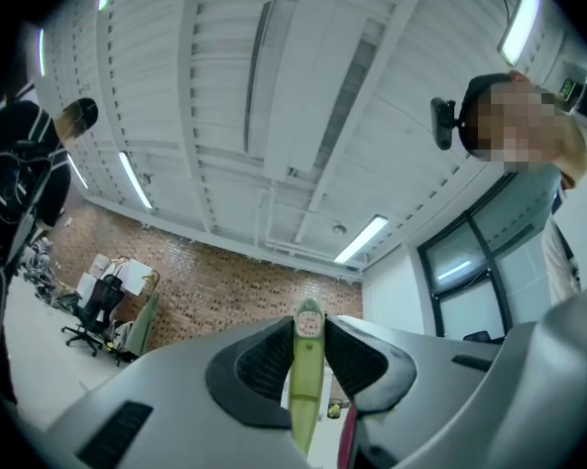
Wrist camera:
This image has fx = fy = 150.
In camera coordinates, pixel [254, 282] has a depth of 2.56 m.
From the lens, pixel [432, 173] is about 1.35 m away.
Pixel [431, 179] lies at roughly 1.41 m from the camera.
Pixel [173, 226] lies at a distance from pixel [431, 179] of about 4.55 m.
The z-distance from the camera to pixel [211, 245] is 2.78 m.
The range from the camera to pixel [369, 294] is 2.62 m.
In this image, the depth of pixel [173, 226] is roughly 2.76 m.
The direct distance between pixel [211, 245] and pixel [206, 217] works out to 0.55 m.
